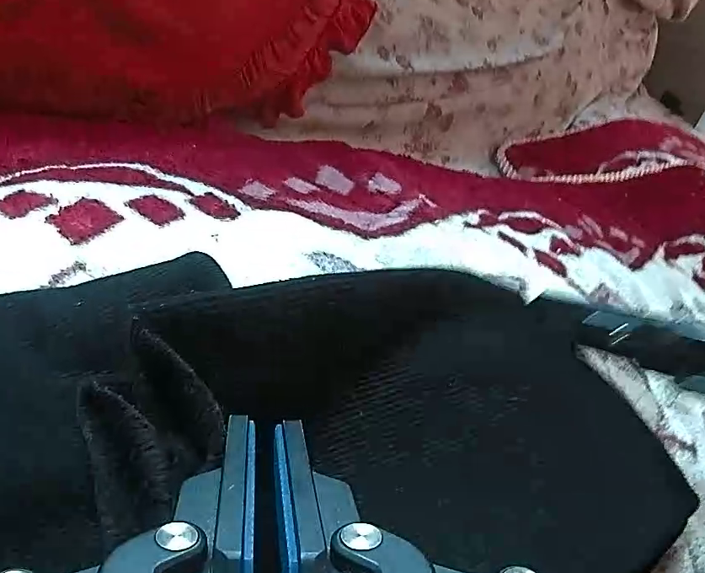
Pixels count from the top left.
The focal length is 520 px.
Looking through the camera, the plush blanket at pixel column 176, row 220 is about 8.1 inches away.
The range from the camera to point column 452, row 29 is 21.3 inches.
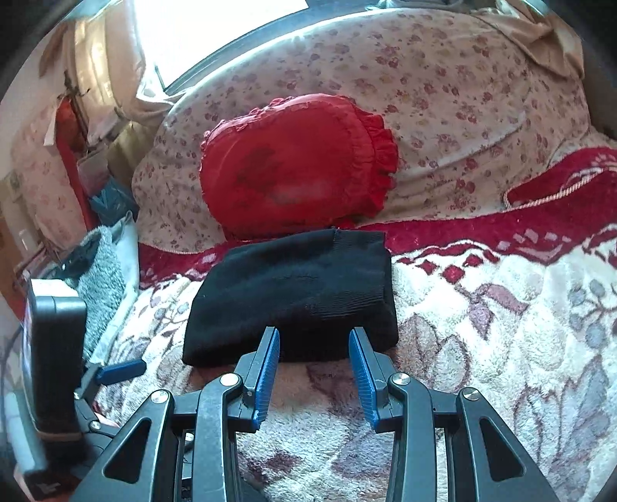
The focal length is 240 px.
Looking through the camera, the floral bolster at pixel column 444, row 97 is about 14.3 inches away.
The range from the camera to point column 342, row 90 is 16.5 inches.
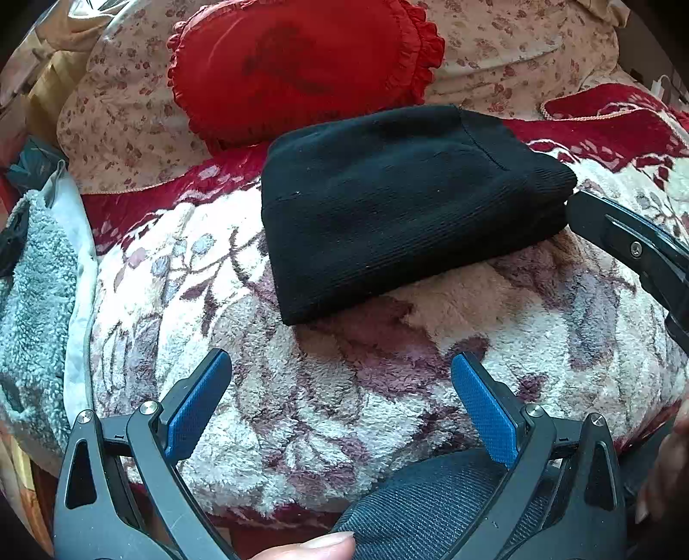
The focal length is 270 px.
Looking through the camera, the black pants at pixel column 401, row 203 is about 5.2 inches away.
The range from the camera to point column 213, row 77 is 10.1 inches.
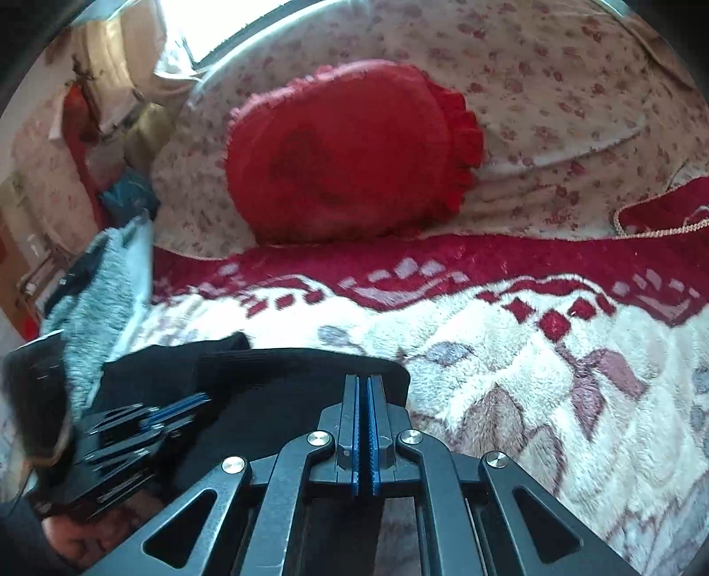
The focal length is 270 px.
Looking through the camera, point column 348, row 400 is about 4.1 inches away.
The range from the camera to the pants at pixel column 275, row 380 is 6.3 inches.
